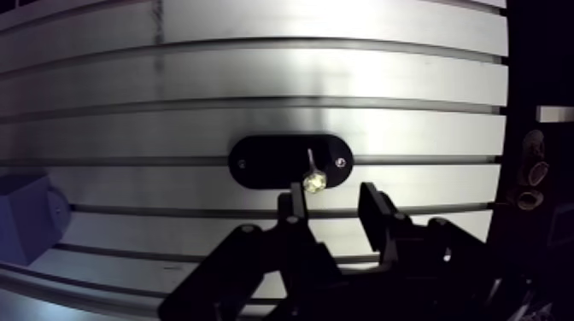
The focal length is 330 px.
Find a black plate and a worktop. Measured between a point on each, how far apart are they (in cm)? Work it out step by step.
Black plate: pixel (256, 162), depth: about 27.1 cm
Worktop: pixel (256, 76), depth: about 26.3 cm
Offset in the image plane: about 7.1 cm
Depth offset = 27.1 - 26.3 = 0.8 cm
Distance = sqrt(offset in the image plane^2 + depth offset^2) = sqrt(7.1^2 + 0.8^2) = 7.1 cm
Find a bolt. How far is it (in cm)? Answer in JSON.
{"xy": [313, 178], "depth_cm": 22.6}
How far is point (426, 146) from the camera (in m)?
0.274
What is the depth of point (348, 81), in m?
0.262
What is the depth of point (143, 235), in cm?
30.3
